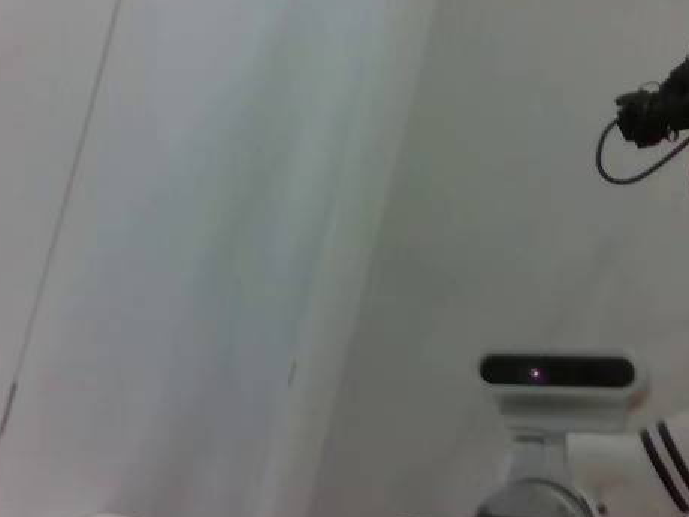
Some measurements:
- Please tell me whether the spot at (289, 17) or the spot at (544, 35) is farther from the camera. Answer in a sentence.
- In this photo, of the spot at (289, 17) and the spot at (544, 35), the more distant one is the spot at (544, 35).
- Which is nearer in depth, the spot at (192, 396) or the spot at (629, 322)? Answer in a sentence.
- For the spot at (192, 396) versus the spot at (629, 322), closer to the camera is the spot at (192, 396).
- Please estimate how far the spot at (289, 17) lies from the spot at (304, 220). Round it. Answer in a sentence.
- The distance separating the spot at (289, 17) and the spot at (304, 220) is roughly 0.3 meters.
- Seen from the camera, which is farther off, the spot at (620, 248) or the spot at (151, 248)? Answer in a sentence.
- Depth comparison of the spot at (620, 248) and the spot at (151, 248): the farther is the spot at (620, 248).
